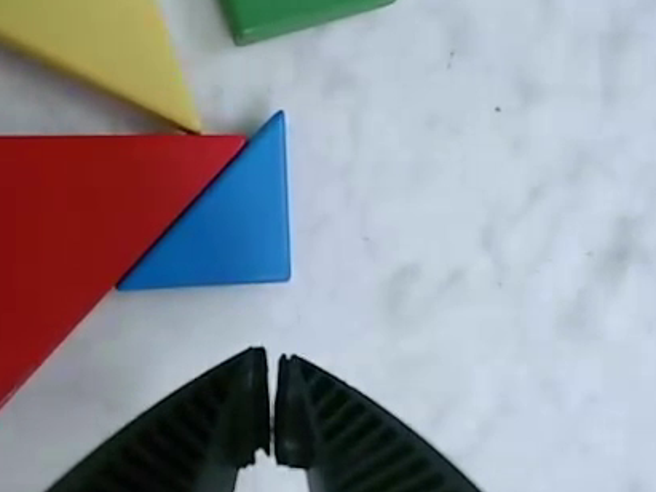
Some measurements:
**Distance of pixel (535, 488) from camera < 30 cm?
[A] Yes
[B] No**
A

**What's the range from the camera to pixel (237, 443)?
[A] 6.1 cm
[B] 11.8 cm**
B

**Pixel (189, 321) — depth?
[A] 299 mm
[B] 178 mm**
B

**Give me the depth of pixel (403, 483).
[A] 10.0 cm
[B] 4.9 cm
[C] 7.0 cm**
A

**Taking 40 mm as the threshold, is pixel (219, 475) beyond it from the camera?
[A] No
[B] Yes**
B

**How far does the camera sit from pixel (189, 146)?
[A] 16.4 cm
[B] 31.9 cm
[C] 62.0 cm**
A

